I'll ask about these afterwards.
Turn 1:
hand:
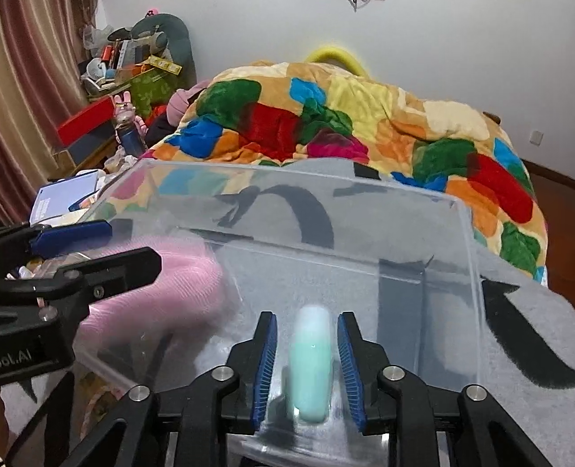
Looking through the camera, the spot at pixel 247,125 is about 58.7 centimeters away.
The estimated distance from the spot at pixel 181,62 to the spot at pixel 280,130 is 126.7 centimeters.
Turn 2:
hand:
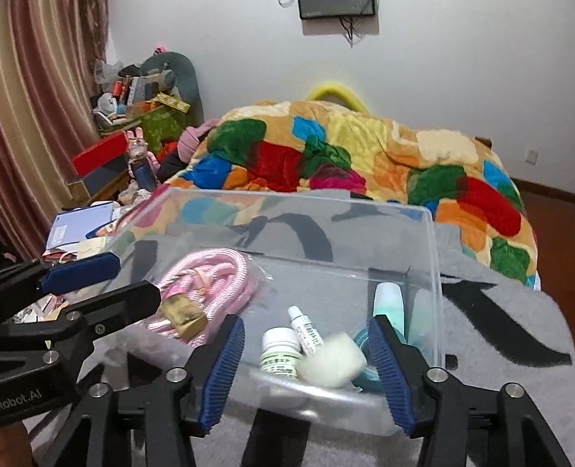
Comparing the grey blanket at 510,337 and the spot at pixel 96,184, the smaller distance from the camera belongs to the grey blanket at 510,337.
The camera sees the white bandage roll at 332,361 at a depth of 13.8 centimeters.
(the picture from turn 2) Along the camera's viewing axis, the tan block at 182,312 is 18.3 centimeters out.
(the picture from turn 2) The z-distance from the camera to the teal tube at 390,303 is 20.0 centimeters.
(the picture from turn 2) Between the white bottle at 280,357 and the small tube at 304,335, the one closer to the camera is the white bottle.
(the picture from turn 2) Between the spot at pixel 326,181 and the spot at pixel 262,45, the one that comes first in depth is the spot at pixel 326,181.
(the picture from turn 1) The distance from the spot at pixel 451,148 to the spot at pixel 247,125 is 45.0 centimeters.
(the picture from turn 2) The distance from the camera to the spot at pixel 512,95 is 103.8 centimeters.
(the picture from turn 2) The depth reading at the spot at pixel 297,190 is 67.2 centimeters.
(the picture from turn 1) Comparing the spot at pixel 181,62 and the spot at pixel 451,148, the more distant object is the spot at pixel 181,62.
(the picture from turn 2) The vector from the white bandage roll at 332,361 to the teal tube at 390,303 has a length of 8.5 centimeters.
